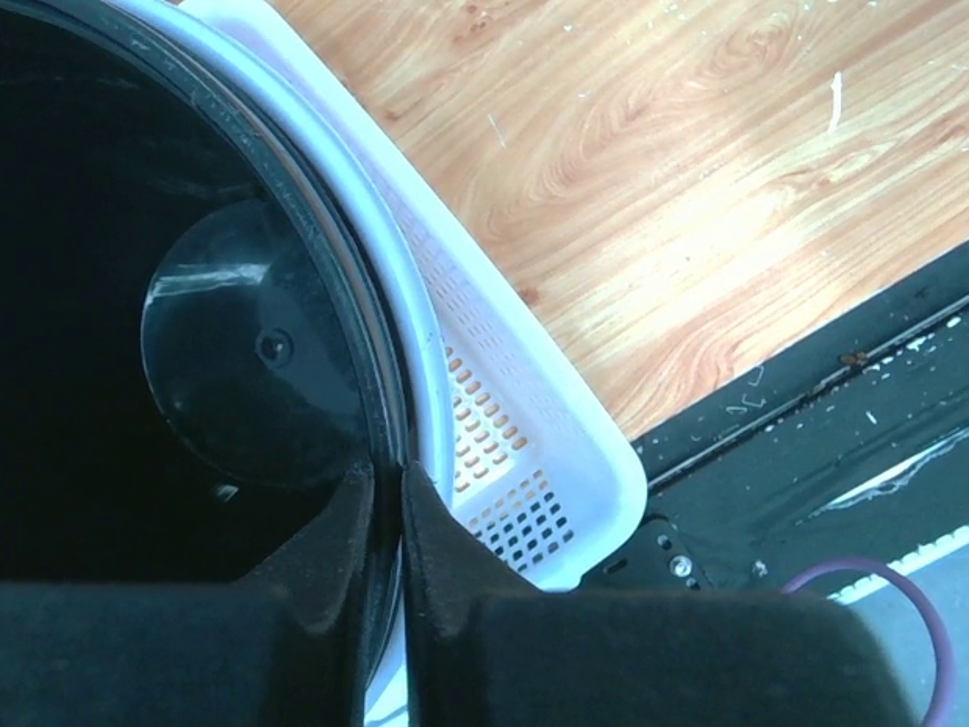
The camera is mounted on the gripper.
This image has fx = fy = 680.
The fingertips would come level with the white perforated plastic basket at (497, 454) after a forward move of 16.9 cm.
